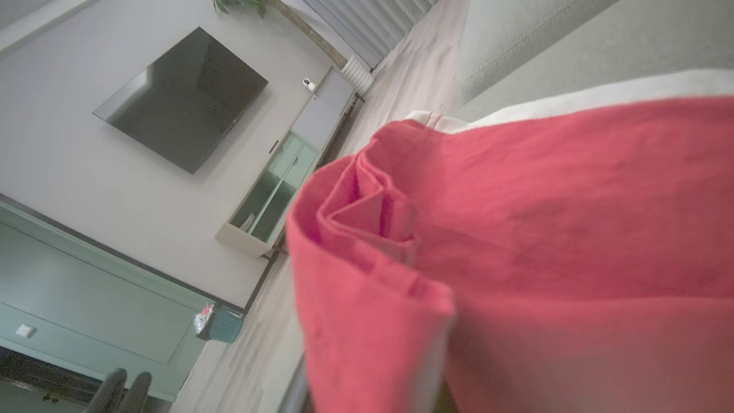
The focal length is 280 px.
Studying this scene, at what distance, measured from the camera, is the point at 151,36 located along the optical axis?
7.365 feet

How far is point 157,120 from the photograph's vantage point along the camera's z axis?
80.56 inches

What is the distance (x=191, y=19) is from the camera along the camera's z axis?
247.1 cm

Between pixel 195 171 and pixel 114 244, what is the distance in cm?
74.0

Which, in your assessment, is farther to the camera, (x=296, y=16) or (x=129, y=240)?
(x=296, y=16)

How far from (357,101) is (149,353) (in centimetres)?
311.5

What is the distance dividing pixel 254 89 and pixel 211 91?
15.09 inches

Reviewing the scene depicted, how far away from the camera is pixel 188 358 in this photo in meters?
2.19

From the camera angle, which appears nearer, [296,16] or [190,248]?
[190,248]

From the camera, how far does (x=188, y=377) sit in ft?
7.19

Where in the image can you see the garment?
(545, 229)

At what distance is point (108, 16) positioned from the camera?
2.10 m

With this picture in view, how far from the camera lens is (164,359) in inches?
82.57

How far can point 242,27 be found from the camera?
2750mm

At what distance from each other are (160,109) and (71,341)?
5.715ft

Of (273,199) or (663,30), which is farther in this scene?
(273,199)

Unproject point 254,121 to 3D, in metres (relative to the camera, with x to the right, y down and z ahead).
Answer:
(-1.030, -0.991, 2.574)

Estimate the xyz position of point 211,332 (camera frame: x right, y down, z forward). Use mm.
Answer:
(-1081, 716, 1938)
